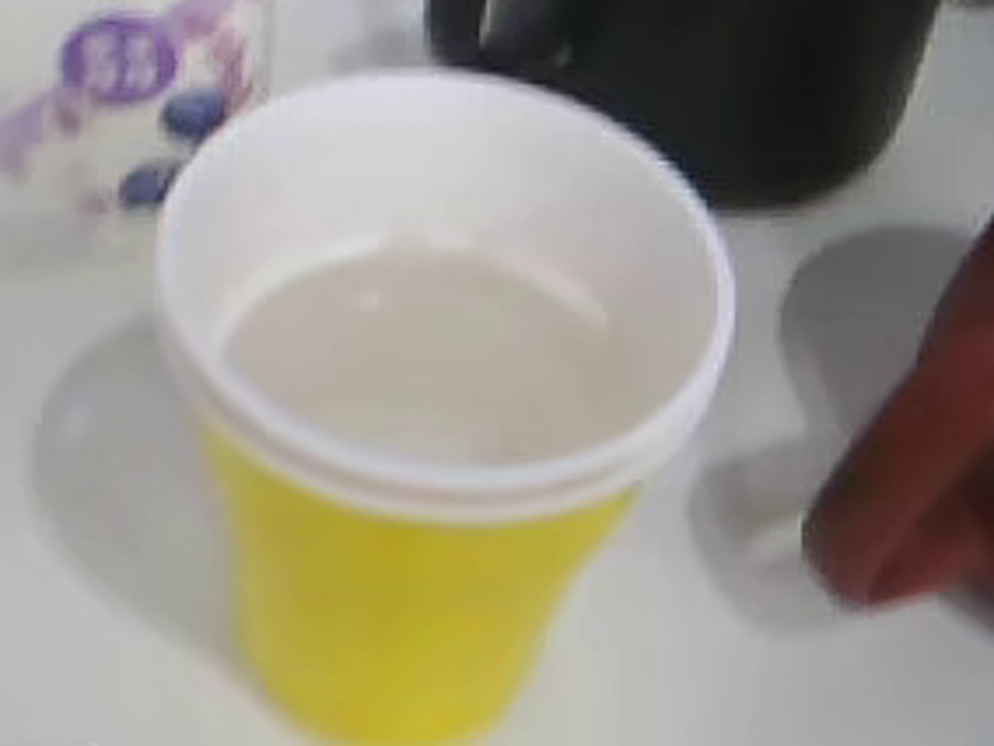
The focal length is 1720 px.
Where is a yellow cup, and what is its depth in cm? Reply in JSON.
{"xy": [407, 583], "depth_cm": 21.0}
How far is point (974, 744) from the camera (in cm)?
27.5
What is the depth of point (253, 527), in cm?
21.4
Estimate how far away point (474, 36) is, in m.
0.31
